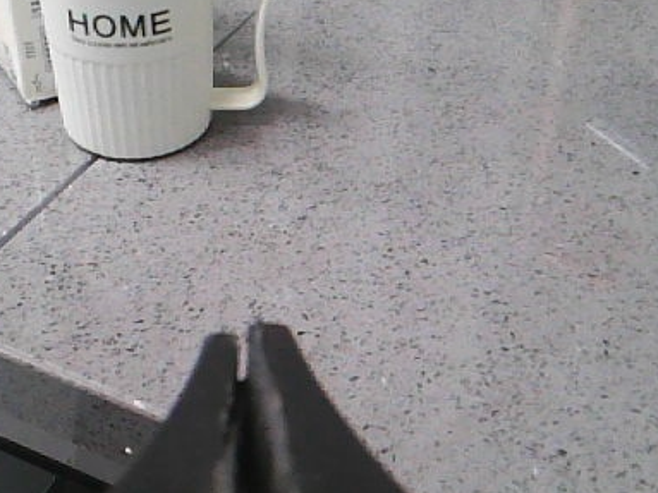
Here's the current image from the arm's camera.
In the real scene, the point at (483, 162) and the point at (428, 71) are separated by 88 millimetres, point to point.
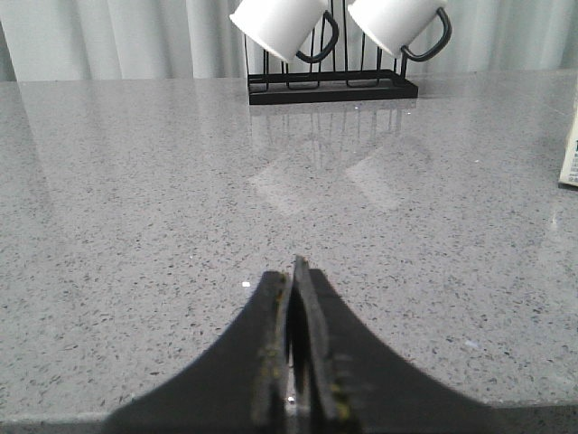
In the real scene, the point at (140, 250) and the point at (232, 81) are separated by 503 millimetres, point to point.
